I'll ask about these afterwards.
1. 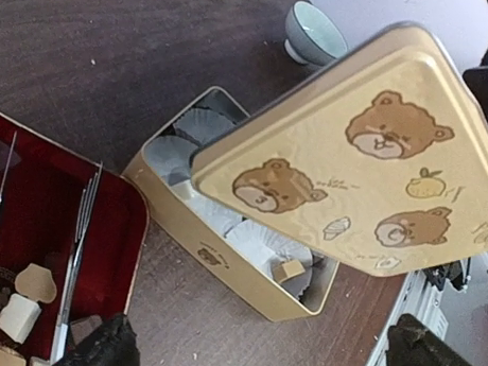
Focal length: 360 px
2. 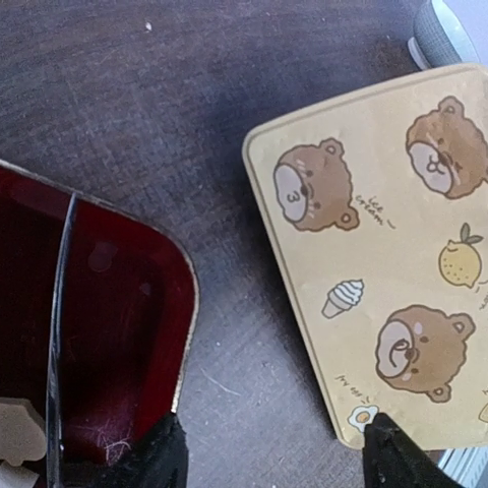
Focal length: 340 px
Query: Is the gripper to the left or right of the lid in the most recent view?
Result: left
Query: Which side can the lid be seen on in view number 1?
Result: right
